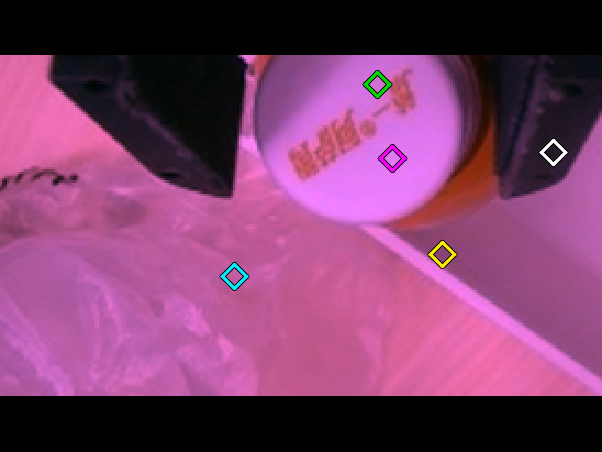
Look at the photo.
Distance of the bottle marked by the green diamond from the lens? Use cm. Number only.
8.6
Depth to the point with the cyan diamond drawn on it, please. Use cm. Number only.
23.7
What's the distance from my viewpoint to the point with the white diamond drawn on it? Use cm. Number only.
8.4
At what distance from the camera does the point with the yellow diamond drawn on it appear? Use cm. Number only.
19.5
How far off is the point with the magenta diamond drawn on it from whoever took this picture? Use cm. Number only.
8.8
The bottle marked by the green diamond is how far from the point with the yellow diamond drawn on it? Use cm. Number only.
11.6
